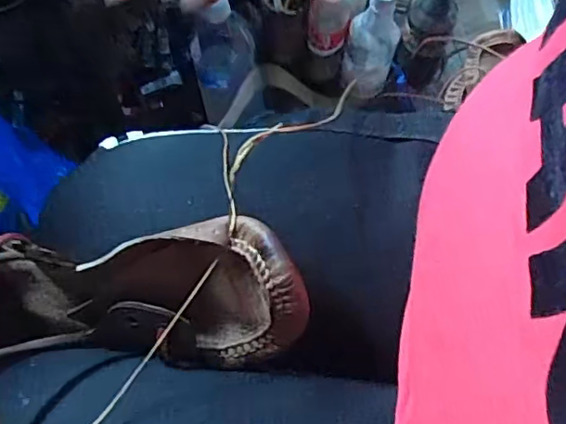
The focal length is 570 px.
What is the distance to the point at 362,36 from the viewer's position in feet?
2.511

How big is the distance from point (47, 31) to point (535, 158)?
0.532 metres

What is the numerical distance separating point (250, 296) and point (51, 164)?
1.380ft

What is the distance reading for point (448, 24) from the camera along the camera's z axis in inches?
29.81

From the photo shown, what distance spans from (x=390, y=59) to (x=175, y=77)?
30.2 centimetres

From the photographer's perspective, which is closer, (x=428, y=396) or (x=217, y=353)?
(x=428, y=396)

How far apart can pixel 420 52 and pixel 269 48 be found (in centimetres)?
21.7

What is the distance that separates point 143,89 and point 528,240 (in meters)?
0.690

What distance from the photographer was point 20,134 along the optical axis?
623mm

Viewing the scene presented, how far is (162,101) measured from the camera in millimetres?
799

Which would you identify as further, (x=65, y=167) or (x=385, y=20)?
(x=385, y=20)

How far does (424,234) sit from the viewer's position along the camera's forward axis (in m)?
0.242

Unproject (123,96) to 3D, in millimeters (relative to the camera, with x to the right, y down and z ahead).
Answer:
(-206, -150, 757)

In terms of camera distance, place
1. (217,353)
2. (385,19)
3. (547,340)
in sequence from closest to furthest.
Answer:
(547,340) → (217,353) → (385,19)

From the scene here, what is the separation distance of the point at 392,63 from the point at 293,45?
14.6cm

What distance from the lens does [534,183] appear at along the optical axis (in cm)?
17.3

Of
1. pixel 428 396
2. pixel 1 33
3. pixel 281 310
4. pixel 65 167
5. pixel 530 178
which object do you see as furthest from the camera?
pixel 65 167

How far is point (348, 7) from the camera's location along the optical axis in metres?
0.756

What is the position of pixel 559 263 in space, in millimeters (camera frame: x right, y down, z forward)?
(76, 14, 153)

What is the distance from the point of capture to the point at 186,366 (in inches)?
12.10

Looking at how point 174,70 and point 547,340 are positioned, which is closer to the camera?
point 547,340

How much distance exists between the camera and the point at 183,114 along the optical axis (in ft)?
2.699

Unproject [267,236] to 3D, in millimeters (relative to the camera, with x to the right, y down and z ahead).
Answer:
(-7, 11, 269)
